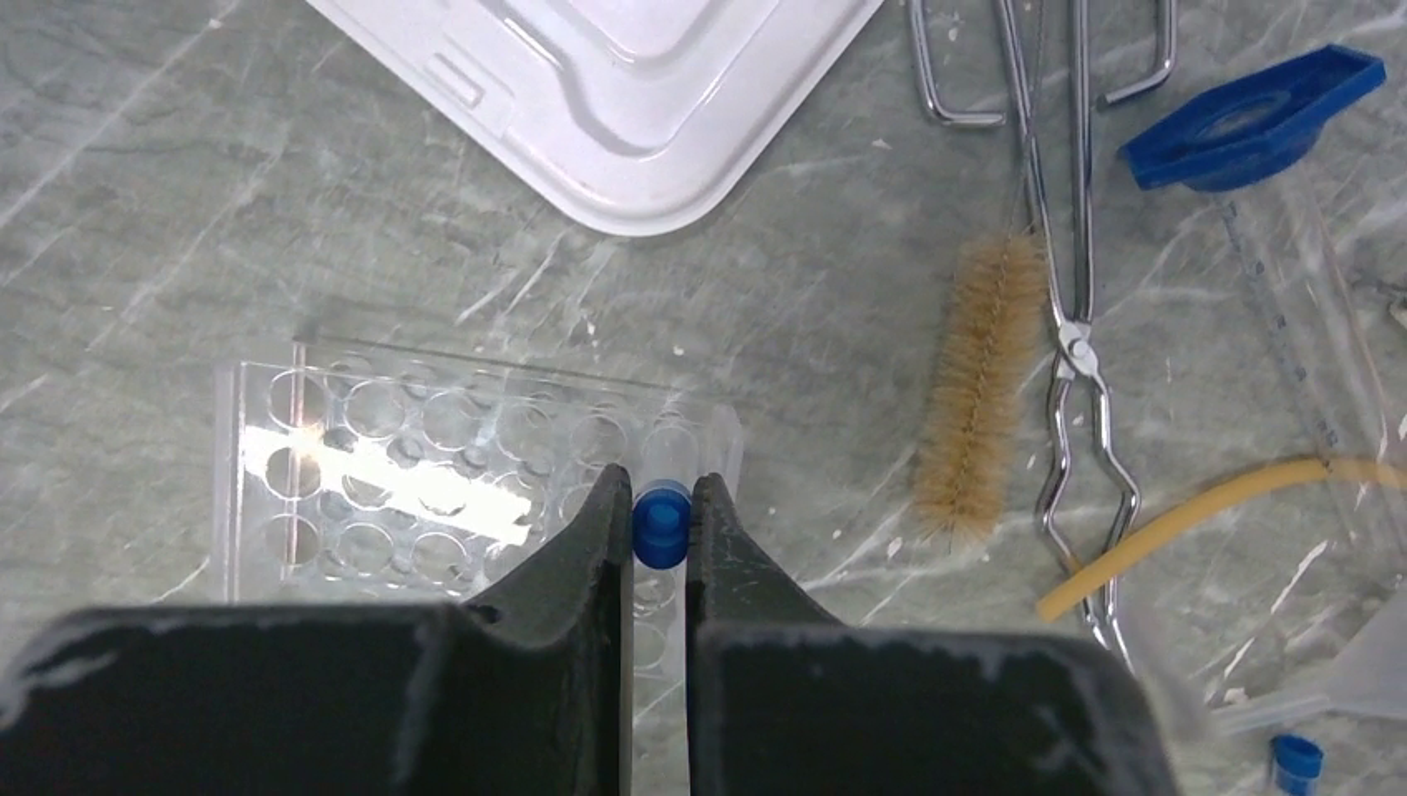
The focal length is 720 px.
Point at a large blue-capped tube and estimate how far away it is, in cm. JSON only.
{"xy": [1253, 116], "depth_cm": 17.8}
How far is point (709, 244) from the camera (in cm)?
21.0
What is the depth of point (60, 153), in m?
0.193
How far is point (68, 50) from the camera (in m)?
0.188
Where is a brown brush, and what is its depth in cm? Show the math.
Position in the image: (981, 400)
Edge pixels: (948, 531), (1012, 233)
Size in pixels = √((1012 - 948)² + (531 - 233)²) = 305 px
True size ≈ 8.8 cm
Distance = focal length × true size / size in pixels = 720 × 8.8 / 305 = 20.8 cm
